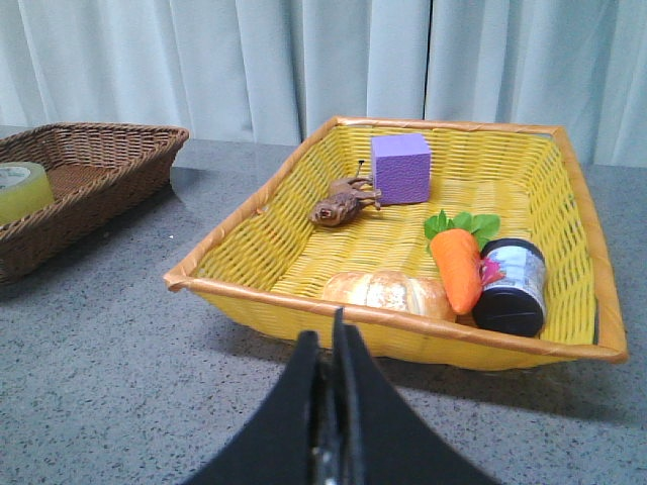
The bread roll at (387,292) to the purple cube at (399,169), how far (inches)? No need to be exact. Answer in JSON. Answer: {"answer_in": 10}
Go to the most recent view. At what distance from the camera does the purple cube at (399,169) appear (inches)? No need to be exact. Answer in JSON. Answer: {"answer_in": 21}
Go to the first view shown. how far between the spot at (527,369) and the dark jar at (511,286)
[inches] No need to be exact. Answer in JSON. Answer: {"answer_in": 2}
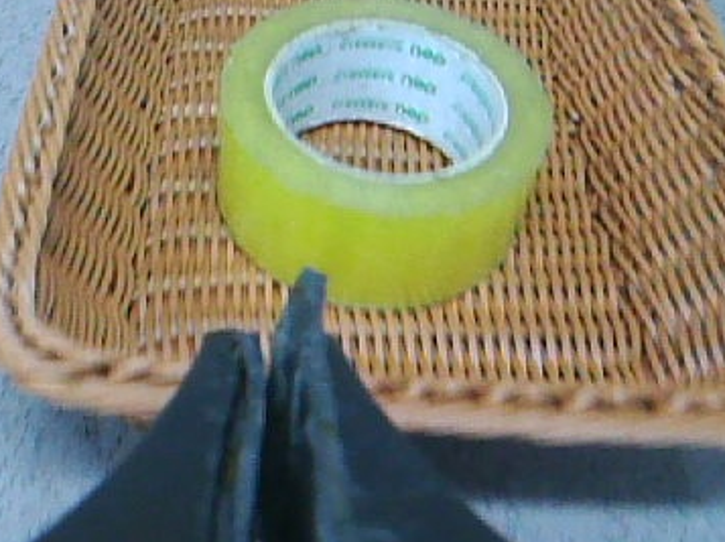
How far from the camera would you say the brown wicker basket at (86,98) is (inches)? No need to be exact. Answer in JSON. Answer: {"answer_in": 13}
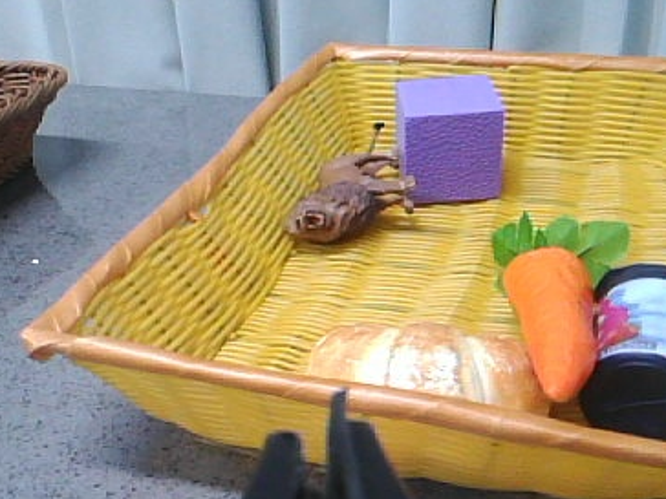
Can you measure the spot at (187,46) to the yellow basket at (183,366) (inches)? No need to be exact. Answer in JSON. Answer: {"answer_in": 21}
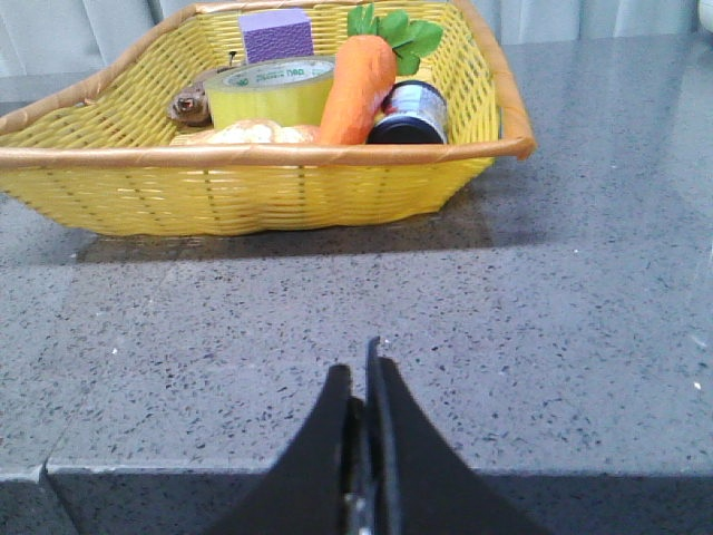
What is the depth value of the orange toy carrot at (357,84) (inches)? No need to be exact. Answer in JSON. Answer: {"answer_in": 12}
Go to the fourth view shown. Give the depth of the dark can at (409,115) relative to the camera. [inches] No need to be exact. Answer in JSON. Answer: {"answer_in": 12}
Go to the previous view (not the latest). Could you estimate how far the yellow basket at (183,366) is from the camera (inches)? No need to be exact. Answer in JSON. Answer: {"answer_in": 13}
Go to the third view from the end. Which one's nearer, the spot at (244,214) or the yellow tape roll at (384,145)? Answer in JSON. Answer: {"answer": "spot at (244,214)"}
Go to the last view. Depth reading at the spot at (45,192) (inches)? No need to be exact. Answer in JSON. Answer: {"answer_in": 11}
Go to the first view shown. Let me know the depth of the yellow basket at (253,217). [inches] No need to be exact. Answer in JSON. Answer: {"answer_in": 18}
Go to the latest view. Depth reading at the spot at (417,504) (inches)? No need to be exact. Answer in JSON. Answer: {"answer_in": 3}
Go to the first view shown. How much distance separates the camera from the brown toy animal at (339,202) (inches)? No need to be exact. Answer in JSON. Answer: {"answer_in": 20}
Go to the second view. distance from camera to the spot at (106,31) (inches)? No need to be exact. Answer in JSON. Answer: {"answer_in": 14}
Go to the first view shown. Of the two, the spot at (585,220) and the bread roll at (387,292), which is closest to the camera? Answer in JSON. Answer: {"answer": "bread roll at (387,292)"}
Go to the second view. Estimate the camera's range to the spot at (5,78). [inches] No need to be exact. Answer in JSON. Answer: {"answer_in": 16}
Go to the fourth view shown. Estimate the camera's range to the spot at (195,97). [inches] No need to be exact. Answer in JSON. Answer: {"answer_in": 18}
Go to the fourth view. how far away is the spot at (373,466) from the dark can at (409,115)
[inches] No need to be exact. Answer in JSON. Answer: {"answer_in": 10}
